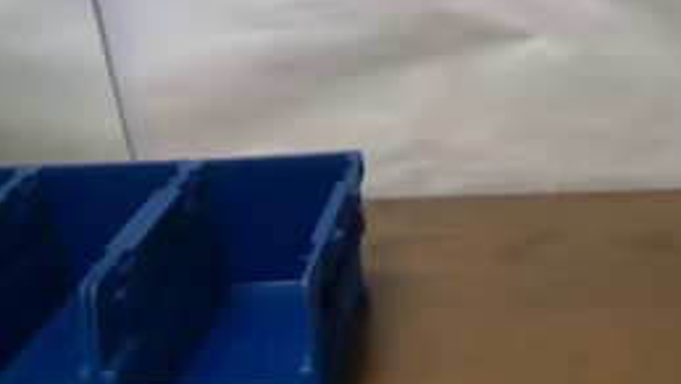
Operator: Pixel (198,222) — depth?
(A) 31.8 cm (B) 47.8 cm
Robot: (B)
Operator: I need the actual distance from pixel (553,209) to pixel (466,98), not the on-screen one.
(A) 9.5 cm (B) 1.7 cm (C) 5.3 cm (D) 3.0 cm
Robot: (A)
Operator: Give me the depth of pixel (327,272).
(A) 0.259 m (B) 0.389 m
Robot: (B)
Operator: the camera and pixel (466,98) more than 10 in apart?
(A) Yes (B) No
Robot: (A)
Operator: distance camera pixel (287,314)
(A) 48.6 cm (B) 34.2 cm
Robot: (A)
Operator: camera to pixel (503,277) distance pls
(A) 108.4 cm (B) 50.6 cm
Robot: (B)
